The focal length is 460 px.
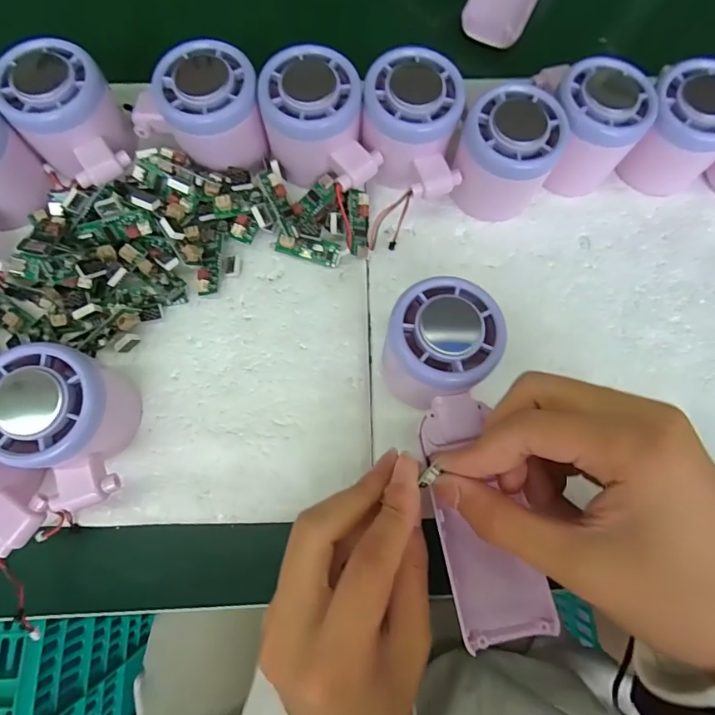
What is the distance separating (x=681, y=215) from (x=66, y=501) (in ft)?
1.29

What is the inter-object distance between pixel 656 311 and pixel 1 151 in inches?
15.05

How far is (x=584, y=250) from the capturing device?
294 mm

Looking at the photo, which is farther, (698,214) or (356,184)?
(698,214)

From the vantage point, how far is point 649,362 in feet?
0.91

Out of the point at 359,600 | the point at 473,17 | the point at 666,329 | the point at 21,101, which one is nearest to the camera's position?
the point at 359,600

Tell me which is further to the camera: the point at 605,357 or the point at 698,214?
the point at 698,214

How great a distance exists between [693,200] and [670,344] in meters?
0.11

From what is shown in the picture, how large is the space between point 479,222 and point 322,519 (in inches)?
8.17

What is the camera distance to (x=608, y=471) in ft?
0.54

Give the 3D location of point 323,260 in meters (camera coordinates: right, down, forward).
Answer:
(-0.020, -0.059, 0.281)

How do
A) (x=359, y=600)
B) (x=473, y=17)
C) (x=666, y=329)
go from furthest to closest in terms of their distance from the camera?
1. (x=473, y=17)
2. (x=666, y=329)
3. (x=359, y=600)

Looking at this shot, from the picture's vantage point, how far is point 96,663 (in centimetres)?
67.3

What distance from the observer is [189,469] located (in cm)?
25.4

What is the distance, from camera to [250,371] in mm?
268

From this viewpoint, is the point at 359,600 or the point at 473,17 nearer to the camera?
the point at 359,600

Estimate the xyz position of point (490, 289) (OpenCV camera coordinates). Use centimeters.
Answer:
(8.1, -4.1, 28.4)

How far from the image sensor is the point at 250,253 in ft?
0.94

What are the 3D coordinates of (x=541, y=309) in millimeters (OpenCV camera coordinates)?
(112, -29, 282)

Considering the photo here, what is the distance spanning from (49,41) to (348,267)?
20.1 centimetres

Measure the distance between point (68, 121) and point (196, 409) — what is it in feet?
0.56

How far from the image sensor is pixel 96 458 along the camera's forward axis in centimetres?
22.8

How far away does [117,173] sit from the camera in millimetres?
269
